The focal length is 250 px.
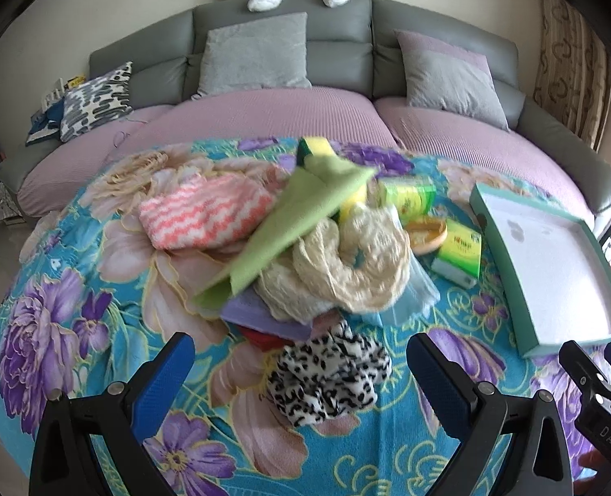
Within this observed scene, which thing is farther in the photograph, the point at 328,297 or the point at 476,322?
the point at 476,322

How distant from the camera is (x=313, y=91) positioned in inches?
26.38

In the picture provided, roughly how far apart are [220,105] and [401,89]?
26.12 inches

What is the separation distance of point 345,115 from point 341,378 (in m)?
0.543

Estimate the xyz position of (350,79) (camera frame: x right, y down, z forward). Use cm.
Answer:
(17.4, -64.1, 78.9)

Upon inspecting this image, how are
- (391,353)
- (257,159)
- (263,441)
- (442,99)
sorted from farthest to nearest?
(442,99) > (257,159) > (391,353) > (263,441)

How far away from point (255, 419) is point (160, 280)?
0.508 ft

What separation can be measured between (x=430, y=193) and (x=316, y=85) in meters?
0.782

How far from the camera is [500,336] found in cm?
16.7

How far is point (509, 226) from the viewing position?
26.1 centimetres

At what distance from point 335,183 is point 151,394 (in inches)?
6.17

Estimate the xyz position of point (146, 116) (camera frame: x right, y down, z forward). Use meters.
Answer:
(-0.603, -0.518, 0.725)

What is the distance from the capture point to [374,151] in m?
0.377

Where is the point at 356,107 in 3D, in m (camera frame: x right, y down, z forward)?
(0.137, -0.379, 0.589)

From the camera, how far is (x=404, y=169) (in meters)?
0.342

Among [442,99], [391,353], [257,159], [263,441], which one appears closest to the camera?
[263,441]

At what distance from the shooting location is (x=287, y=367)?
0.432ft

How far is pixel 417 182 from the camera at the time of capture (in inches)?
9.40

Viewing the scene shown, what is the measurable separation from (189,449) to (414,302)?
0.187m

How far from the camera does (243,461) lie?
112 millimetres

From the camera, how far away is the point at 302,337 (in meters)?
0.161

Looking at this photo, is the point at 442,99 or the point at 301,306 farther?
the point at 442,99
